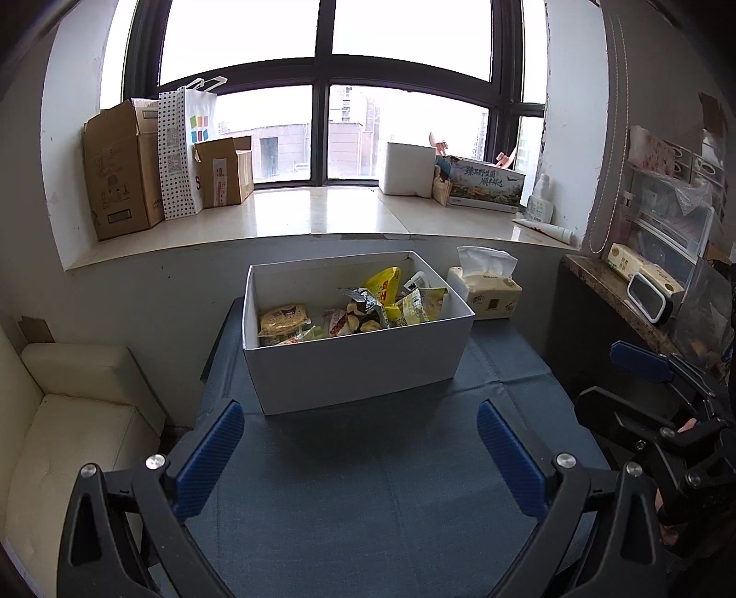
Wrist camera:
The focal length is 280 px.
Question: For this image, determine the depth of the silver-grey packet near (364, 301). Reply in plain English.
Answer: It's about 0.361 metres away.

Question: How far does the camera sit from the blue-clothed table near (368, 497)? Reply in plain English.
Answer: Approximately 0.266 metres.

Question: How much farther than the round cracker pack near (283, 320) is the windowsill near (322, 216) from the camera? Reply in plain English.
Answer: Around 0.192 metres, I think.

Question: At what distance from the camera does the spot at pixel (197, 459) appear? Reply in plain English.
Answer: Roughly 0.070 metres from the viewpoint.

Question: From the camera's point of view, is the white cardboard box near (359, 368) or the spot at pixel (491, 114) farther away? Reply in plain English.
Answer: The spot at pixel (491, 114).

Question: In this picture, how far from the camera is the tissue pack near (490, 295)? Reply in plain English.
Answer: About 0.502 metres from the camera.

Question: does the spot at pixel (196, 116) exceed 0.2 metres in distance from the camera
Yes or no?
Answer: yes

